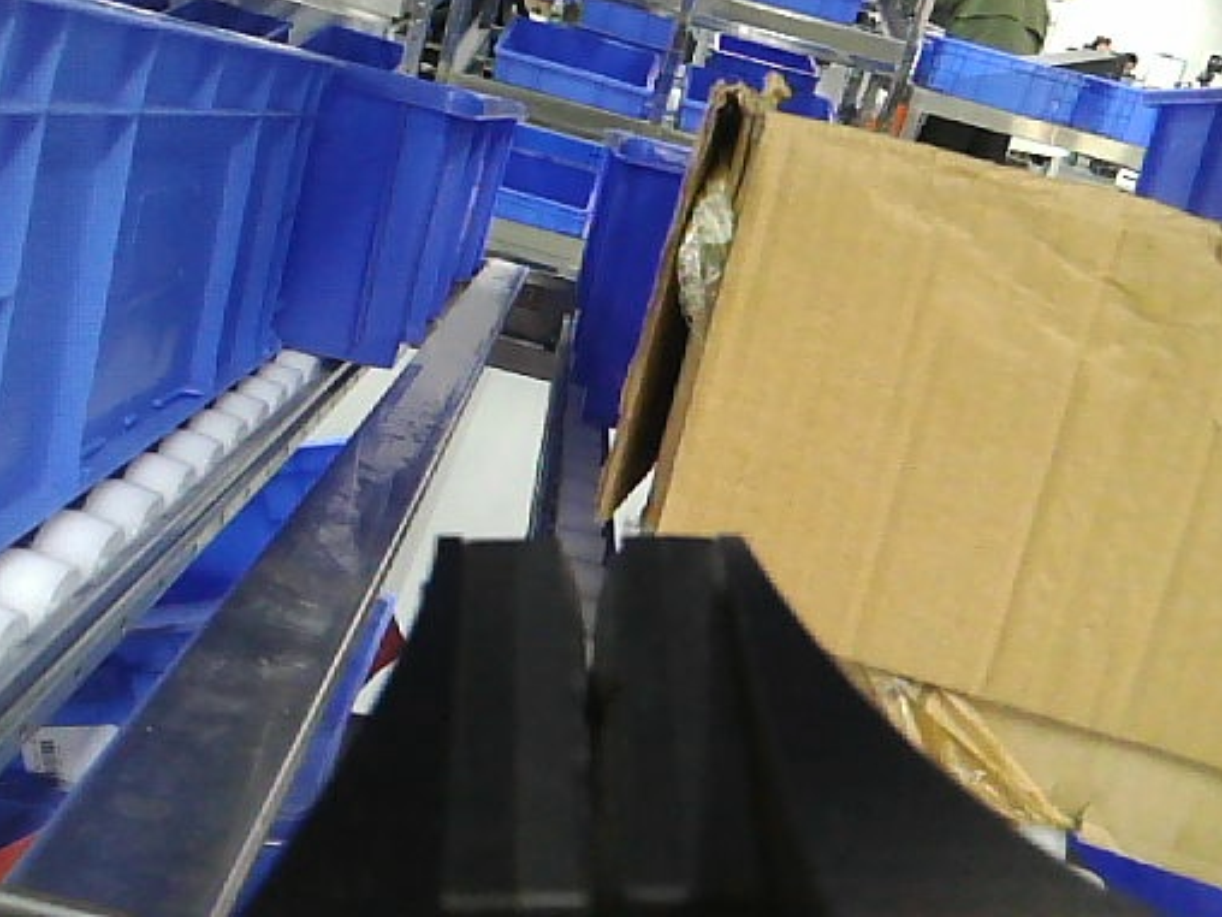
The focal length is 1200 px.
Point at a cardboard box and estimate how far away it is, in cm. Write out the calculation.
Location: (999, 460)
Edges: (992, 703), (1118, 194)
Span in pixels = sqrt((1118 - 992)^2 + (703 - 194)^2) = 524 px
Real span ≈ 15.3 cm
Depth = focal length * real span / span in pixels = 1200 * 15.3 / 524 = 35.0 cm
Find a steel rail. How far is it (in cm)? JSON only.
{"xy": [325, 581], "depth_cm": 35.2}
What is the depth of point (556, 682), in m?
0.090
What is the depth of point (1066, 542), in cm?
34.9
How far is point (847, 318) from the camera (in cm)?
35.2
